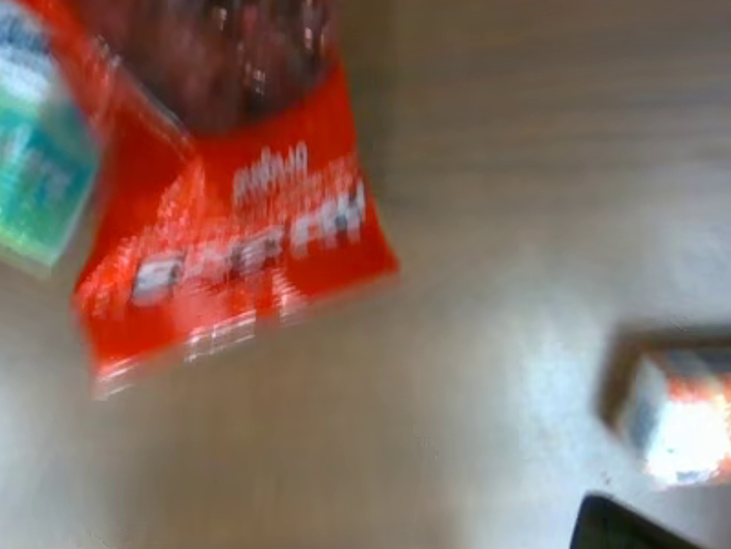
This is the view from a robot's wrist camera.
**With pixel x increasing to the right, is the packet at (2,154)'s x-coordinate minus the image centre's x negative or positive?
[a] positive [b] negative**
b

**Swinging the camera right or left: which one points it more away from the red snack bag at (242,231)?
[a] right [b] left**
a

